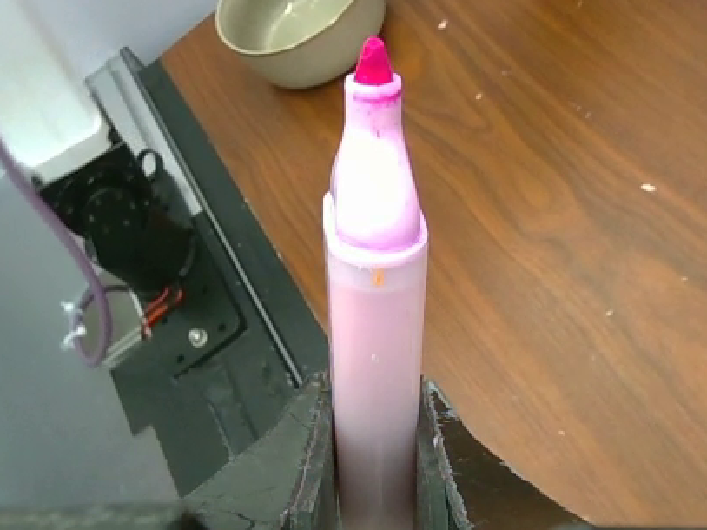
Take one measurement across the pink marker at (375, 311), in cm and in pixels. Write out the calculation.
Actual span: about 1.4 cm
Opposite edges: (328, 314), (423, 309)
Apparent span = sqrt((423 - 328)^2 + (314 - 309)^2) = 95 px
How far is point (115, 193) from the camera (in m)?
0.440
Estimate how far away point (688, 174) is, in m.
0.424
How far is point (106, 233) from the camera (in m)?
0.456
